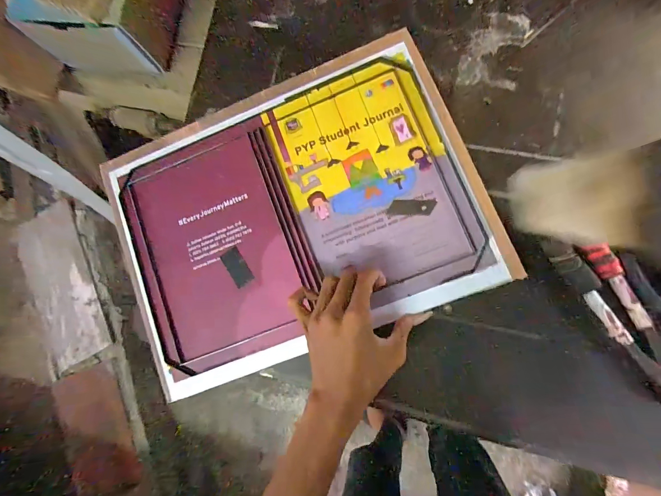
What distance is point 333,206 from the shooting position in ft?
1.22

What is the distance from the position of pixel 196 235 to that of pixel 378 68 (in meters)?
0.30

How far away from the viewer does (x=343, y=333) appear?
0.939 feet

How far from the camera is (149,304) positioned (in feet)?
1.27

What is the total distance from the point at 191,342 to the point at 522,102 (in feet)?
1.58

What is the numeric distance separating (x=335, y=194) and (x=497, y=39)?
27.1cm

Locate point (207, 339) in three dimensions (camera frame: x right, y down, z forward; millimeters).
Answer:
(-145, 108, 373)

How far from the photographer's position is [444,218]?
0.35m

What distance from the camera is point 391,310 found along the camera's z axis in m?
0.34

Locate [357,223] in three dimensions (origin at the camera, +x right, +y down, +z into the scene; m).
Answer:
(0.031, -0.028, 0.364)

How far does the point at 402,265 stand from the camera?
353mm

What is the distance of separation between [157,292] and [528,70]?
518 millimetres

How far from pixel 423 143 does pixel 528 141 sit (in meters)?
0.12

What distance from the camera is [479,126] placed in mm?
377

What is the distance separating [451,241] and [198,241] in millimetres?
297

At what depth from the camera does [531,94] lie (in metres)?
0.37

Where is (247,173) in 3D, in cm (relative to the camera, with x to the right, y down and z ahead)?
(-10.2, -9.2, 38.7)

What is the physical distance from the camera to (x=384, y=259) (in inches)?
14.03
